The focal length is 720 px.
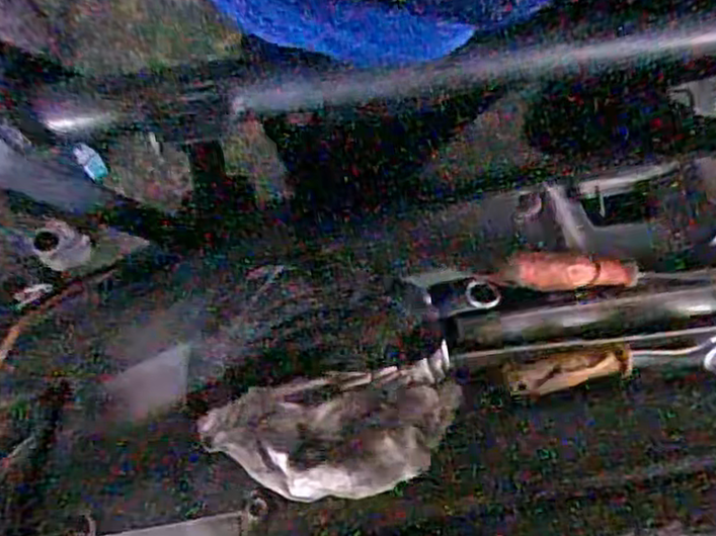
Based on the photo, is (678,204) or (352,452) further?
(678,204)

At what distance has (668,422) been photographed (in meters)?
0.481

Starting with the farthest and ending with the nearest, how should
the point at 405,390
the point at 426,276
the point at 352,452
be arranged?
the point at 426,276, the point at 405,390, the point at 352,452

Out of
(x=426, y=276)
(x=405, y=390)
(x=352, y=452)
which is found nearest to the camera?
(x=352, y=452)

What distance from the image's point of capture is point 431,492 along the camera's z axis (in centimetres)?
47.2

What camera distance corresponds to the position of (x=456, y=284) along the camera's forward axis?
1.807 feet

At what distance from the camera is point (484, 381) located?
507 mm

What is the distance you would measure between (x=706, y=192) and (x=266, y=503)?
42.7cm

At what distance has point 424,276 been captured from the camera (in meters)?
0.557

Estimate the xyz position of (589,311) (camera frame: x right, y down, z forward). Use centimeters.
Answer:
(17.2, 3.3, 53.5)

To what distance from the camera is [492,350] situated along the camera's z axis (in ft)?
1.709

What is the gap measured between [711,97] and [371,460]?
1.356 ft

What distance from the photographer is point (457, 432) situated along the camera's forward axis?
19.30 inches

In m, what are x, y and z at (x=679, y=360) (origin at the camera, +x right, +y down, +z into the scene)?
(0.227, 0.066, 0.510)

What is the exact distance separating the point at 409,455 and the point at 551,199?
0.812 feet

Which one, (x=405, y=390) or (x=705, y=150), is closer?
(x=405, y=390)

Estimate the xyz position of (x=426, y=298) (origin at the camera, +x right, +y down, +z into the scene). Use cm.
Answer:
(5.2, 2.3, 54.2)

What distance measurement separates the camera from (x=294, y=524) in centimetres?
45.3

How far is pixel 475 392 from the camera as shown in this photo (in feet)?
1.653

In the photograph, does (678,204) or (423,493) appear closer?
(423,493)

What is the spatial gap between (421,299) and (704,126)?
0.282 m

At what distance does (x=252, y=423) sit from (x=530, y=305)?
22.1 centimetres

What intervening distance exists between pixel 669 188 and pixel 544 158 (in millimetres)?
106
